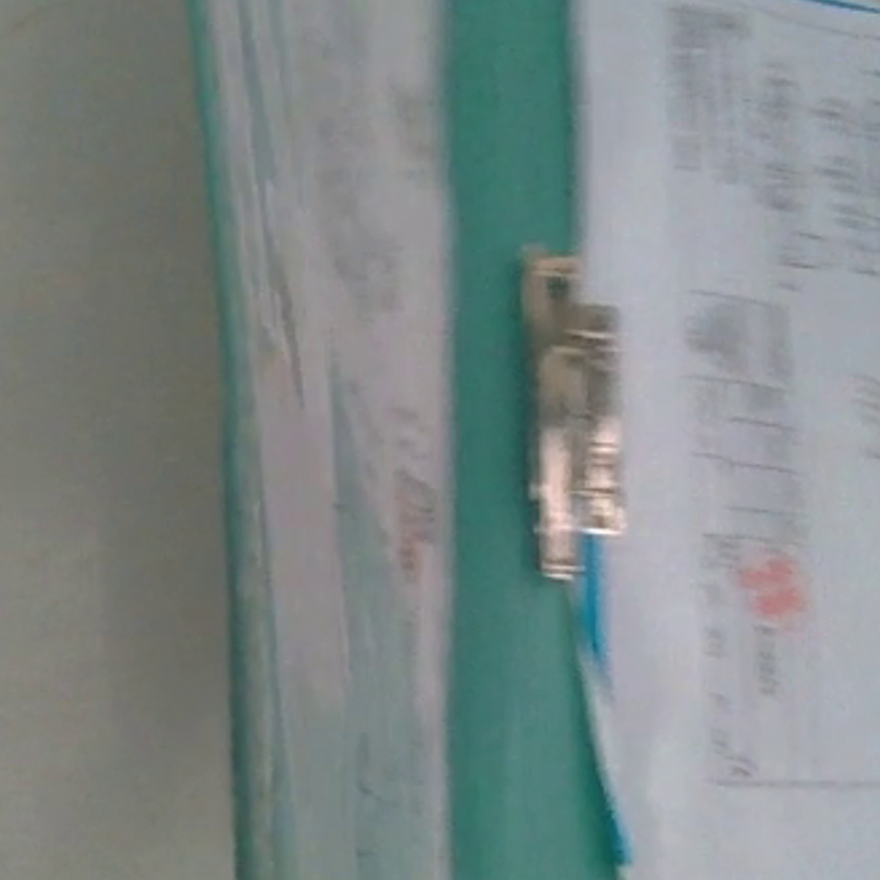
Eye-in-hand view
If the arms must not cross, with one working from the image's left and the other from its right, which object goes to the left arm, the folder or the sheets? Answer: The folder
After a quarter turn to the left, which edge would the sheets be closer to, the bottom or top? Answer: Top
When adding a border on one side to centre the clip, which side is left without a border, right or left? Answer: Left
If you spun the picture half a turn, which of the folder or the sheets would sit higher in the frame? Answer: The folder
